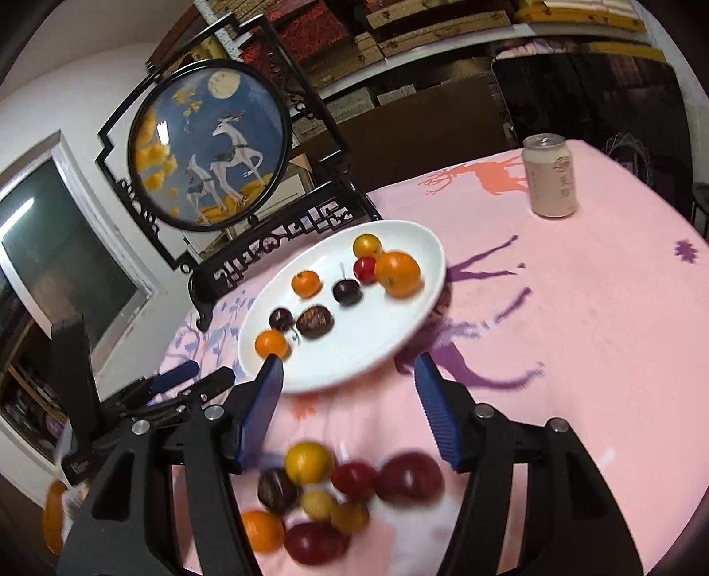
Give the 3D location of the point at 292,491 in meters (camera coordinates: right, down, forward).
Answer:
(-0.043, 0.146, 0.155)

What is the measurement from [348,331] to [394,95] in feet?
3.353

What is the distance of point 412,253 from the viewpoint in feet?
1.015

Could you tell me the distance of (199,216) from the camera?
417 mm

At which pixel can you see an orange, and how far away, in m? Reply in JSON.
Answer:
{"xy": [271, 344], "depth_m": 0.273}

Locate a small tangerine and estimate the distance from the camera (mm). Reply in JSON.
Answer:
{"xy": [306, 283], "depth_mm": 346}

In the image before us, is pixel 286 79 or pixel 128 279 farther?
pixel 128 279

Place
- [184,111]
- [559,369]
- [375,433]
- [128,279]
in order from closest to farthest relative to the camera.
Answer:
1. [559,369]
2. [375,433]
3. [184,111]
4. [128,279]

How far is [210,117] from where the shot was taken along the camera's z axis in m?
0.334

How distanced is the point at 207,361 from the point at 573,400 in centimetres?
45.3

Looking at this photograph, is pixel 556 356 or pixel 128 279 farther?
pixel 128 279

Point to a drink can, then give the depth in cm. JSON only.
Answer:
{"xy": [550, 176], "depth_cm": 21.7}

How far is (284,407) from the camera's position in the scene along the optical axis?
0.799 ft

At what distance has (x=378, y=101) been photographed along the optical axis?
0.929 m

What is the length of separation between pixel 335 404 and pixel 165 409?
0.140m

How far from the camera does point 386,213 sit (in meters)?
0.451

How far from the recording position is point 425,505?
0.420 ft

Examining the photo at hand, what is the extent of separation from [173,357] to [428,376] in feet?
1.710

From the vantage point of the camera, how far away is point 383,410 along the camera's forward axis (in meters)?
0.199

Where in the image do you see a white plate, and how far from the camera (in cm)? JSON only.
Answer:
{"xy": [337, 376], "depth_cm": 19.7}

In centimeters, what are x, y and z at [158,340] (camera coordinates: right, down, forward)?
(-96.3, 25.6, 110.4)
